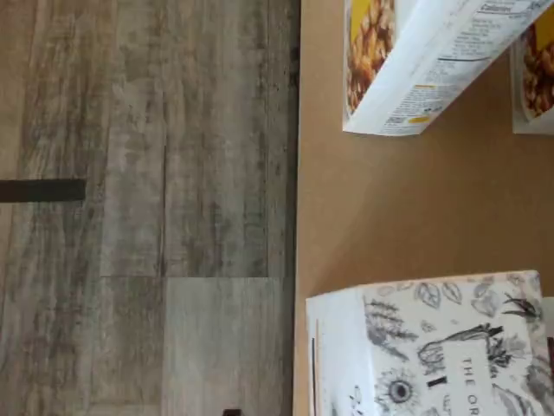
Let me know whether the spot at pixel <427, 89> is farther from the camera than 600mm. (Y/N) N.
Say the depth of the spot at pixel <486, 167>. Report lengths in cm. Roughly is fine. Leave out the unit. 38
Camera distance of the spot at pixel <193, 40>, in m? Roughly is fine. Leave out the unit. 0.46
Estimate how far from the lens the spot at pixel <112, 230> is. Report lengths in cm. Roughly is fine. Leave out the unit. 43
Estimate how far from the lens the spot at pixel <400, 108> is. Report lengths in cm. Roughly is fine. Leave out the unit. 33
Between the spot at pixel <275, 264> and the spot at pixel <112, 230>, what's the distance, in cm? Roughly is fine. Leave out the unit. 14
